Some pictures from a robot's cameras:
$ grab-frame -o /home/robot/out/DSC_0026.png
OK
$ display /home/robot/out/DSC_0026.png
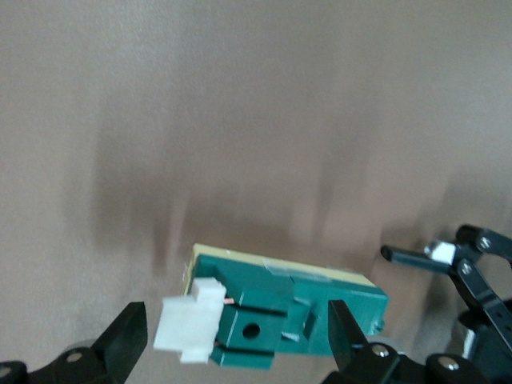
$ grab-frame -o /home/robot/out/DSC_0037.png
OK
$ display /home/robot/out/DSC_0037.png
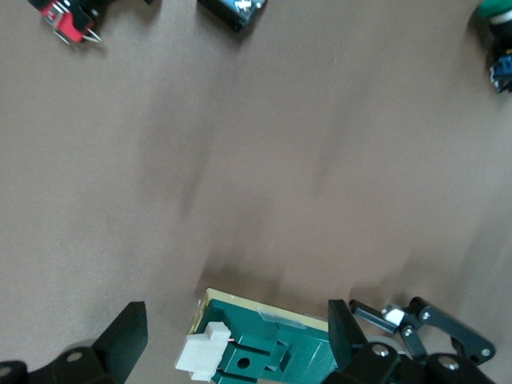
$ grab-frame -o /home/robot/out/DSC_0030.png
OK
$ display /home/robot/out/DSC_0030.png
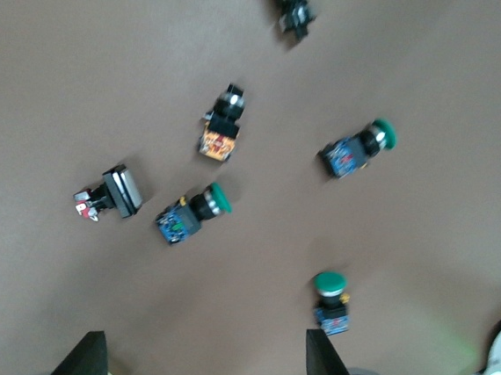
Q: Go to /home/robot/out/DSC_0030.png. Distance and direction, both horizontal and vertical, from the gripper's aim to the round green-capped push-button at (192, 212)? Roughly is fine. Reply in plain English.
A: The sideways and vertical offset from the gripper's axis to the round green-capped push-button at (192, 212) is 0.03 m left and 0.04 m up.
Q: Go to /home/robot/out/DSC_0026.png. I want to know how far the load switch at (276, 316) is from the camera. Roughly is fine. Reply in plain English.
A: The load switch at (276, 316) appears at a camera distance of 0.15 m.
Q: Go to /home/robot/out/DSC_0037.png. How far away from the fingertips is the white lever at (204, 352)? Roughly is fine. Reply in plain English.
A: Measured at the fingertips, my distance to the white lever at (204, 352) is 0.05 m.
